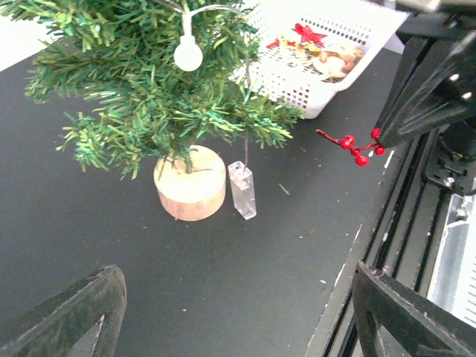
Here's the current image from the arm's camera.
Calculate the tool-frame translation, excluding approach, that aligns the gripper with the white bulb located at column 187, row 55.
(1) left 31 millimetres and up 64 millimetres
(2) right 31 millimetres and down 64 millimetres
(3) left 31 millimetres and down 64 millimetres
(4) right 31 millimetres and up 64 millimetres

1

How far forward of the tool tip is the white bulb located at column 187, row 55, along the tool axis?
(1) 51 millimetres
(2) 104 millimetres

2

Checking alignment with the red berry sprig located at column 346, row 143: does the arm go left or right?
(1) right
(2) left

1

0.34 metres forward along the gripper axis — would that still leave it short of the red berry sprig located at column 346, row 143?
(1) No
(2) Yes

1

